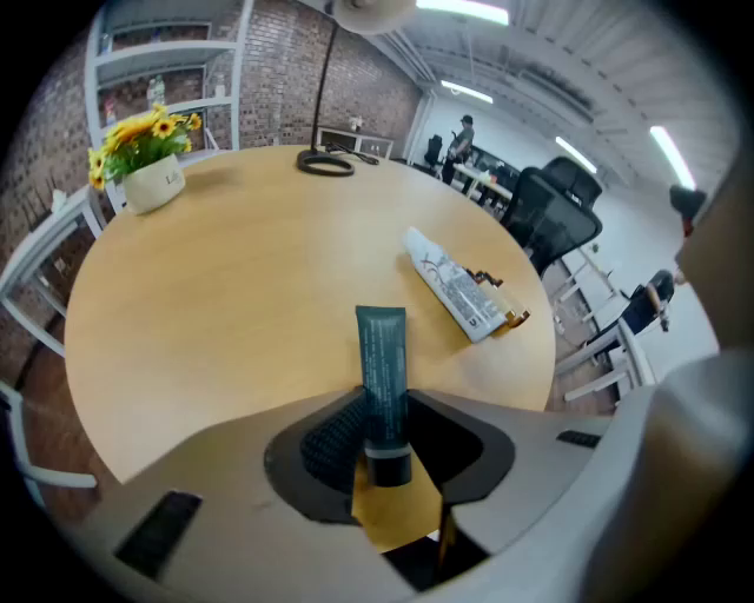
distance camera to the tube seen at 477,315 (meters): 0.159
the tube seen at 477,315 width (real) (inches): 1.6
